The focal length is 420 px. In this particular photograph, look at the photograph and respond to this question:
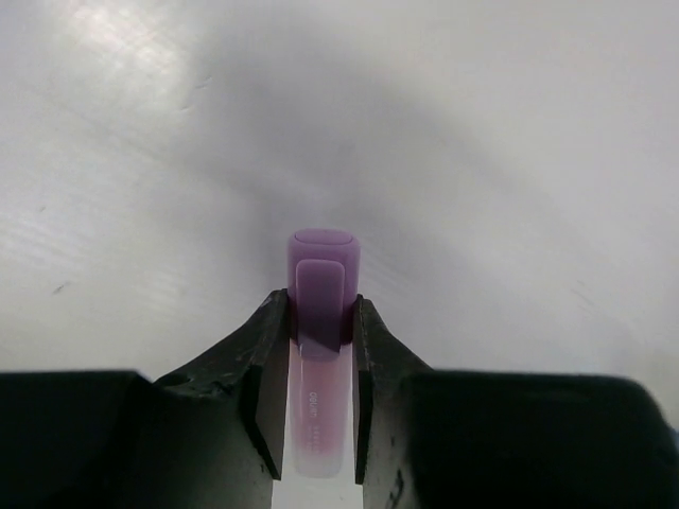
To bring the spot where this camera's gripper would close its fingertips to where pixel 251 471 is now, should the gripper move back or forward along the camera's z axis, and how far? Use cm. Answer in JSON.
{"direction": "back", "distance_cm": 7.0}

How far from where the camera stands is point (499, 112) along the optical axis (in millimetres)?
201

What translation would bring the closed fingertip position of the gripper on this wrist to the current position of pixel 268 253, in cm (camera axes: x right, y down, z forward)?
(-2.7, -1.9, 4.8)

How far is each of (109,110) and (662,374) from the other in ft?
1.284

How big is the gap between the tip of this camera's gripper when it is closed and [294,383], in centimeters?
3.1

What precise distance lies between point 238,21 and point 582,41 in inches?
6.36

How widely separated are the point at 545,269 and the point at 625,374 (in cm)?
12.8

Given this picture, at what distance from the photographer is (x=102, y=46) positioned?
152mm

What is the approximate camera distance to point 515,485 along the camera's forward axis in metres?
0.029

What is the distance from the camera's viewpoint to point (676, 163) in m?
0.240

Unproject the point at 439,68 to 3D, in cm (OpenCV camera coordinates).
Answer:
(4.5, -8.5, 18.6)

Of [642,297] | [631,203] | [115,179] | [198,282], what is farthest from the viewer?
[642,297]

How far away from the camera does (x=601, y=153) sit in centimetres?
22.4

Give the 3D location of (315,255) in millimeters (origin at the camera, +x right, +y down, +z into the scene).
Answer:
(-7, -1, 127)

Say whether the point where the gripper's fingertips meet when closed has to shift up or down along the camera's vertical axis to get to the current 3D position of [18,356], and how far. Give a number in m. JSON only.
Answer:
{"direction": "down", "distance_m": 0.028}

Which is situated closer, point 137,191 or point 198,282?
point 137,191

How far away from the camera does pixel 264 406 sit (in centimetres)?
9.0

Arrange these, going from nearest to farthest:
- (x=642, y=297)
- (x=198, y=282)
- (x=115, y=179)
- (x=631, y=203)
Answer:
(x=115, y=179)
(x=198, y=282)
(x=631, y=203)
(x=642, y=297)

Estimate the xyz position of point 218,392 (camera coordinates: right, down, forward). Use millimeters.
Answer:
(-18, 20, 62)

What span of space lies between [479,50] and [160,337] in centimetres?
20.0

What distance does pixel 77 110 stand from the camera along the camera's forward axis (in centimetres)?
15.7

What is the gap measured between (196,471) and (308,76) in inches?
6.18

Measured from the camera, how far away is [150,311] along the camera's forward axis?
19.3 cm

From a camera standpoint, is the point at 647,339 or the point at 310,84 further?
the point at 647,339

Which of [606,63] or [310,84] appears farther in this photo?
[606,63]

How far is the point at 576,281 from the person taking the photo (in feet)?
0.831

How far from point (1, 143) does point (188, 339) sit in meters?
0.110
